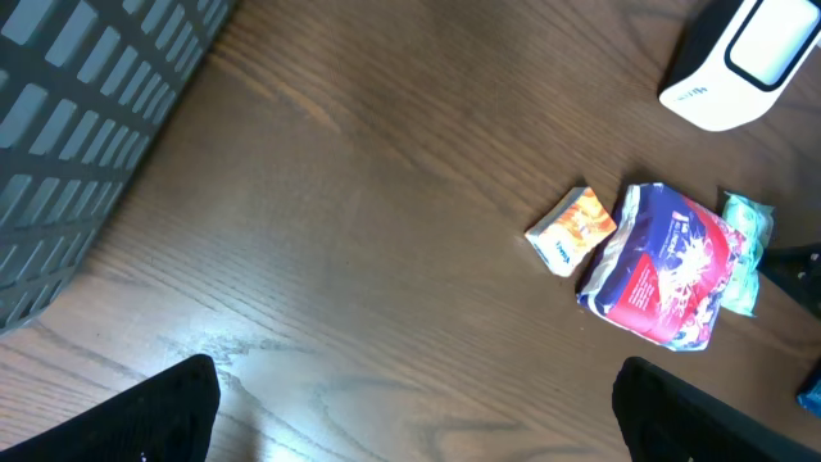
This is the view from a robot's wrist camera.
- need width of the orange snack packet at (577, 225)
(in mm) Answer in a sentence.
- The width across the orange snack packet at (577, 225) works out to 51 millimetres.
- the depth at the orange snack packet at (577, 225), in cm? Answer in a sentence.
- The depth of the orange snack packet at (577, 225) is 38.4 centimetres.
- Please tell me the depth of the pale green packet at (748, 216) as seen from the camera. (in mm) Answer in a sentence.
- From the lens, the pale green packet at (748, 216) is about 440 millimetres away.
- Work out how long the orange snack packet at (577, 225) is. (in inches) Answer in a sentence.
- The maximum extent of the orange snack packet at (577, 225) is roughly 2.9 inches.
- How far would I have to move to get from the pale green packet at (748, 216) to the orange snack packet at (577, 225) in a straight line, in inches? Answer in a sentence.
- Between the pale green packet at (748, 216) and the orange snack packet at (577, 225), the distance is 8.4 inches.
